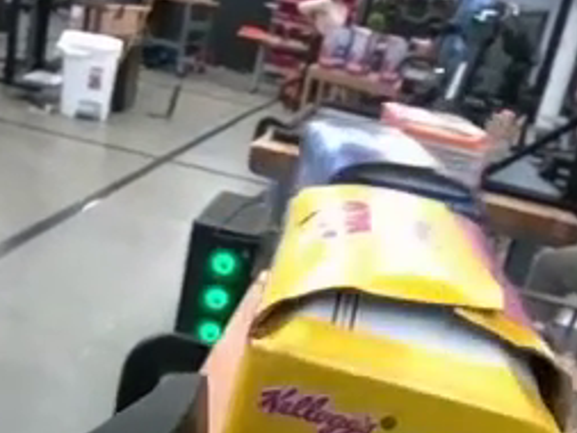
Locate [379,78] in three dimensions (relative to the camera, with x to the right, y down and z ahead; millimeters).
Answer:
(264, -392, 2164)

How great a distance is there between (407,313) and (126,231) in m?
3.496

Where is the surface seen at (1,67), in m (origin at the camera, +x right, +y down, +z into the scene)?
(-2.355, -1.212, 6.222)

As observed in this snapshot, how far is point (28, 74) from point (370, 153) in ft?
20.125

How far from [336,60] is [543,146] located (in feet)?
2.058

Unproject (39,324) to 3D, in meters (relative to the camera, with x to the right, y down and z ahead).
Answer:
(-0.825, 0.363, 2.446)

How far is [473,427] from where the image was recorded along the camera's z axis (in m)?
0.080

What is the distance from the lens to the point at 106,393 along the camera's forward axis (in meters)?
2.143

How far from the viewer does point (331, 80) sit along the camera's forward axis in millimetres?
2167

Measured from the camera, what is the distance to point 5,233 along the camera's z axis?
316.1cm

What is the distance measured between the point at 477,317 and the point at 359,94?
2211 mm

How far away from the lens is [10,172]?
3.985 m

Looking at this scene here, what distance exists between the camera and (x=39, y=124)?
5.124 metres

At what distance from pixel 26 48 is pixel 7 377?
4668 mm

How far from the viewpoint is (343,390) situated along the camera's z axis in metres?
0.081

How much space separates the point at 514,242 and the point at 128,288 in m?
1.635

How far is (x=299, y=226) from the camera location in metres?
0.114

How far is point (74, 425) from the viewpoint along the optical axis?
1946 mm
